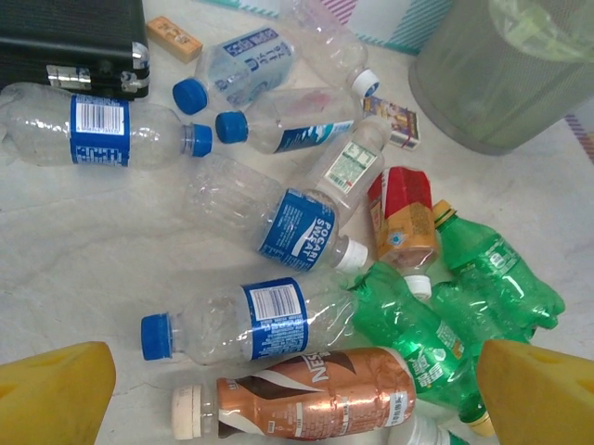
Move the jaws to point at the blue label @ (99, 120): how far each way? 5.8 inches to the left / 0.9 inches up
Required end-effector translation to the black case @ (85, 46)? 6.7 inches to the left / 2.9 inches up / 10.4 inches forward
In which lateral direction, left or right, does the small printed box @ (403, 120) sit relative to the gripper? right
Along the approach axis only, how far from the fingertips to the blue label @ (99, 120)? 8.6 inches
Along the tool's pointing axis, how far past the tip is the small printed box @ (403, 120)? 16.7 inches
